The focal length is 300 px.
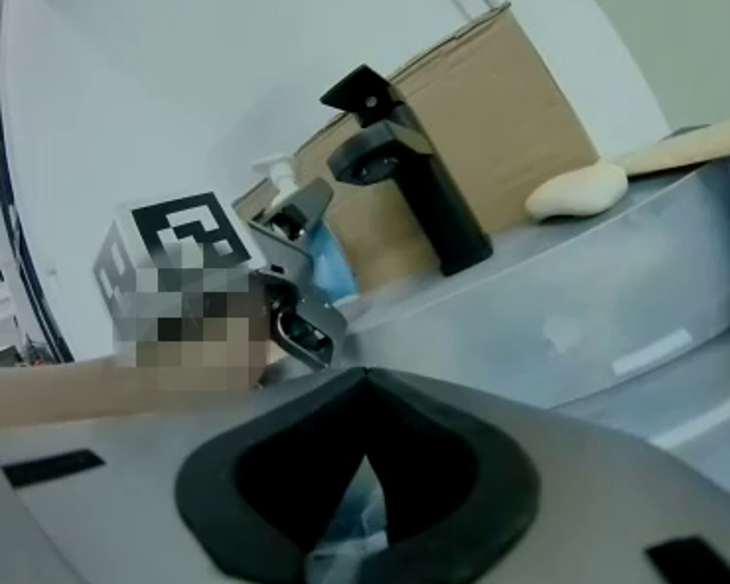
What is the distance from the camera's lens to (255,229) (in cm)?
18.0

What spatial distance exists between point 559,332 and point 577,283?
1.53 inches

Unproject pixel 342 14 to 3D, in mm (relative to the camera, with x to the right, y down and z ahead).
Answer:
(-33, -344, 275)

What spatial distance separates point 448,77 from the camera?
0.239m

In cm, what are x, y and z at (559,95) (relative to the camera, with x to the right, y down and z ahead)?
(18.6, -17.7, 20.9)

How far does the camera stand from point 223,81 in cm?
37.3

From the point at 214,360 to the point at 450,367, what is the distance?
17.1 centimetres

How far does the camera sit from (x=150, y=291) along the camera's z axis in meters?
0.127

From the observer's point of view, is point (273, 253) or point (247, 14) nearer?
point (273, 253)

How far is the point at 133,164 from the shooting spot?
1.751 ft

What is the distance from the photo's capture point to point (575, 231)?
16.8 centimetres

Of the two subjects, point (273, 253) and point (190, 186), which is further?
point (190, 186)

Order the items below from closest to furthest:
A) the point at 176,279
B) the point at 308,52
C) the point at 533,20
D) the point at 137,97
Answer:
the point at 176,279
the point at 533,20
the point at 308,52
the point at 137,97

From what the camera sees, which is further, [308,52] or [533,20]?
[308,52]

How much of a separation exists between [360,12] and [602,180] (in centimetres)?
33.7

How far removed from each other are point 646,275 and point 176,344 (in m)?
0.286

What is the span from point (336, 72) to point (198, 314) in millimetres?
333

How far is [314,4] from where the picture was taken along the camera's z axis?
0.280m

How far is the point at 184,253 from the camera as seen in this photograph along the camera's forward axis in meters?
0.141

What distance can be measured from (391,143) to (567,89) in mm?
228

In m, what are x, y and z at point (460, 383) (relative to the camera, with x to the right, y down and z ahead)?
(0.077, 0.077, 0.240)

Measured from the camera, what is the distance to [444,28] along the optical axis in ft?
0.803

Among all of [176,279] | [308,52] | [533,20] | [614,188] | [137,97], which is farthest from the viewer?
[137,97]
